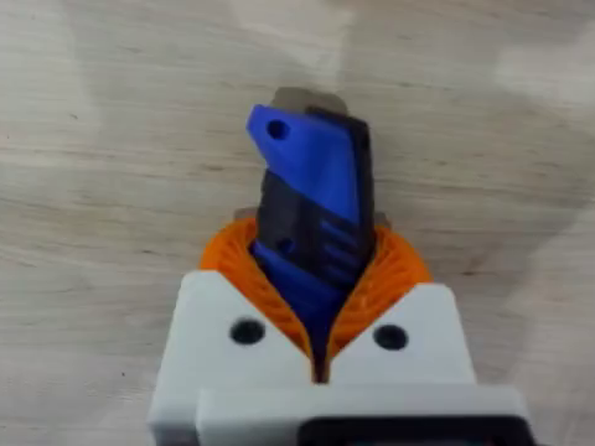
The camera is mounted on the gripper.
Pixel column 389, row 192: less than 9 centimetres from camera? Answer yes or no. No.
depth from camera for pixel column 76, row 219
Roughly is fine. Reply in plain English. 20 centimetres, roughly.
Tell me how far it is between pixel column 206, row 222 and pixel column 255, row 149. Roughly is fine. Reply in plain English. It's about 4 centimetres.
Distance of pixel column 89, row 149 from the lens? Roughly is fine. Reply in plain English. About 19 centimetres.
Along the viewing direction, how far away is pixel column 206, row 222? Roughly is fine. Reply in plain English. Estimated at 20 centimetres.
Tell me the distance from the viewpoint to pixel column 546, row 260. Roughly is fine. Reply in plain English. It's roughly 21 centimetres from the lens.
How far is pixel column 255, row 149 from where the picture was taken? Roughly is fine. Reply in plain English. About 19 centimetres from the camera.
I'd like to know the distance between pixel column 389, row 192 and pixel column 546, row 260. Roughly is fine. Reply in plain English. 8 centimetres
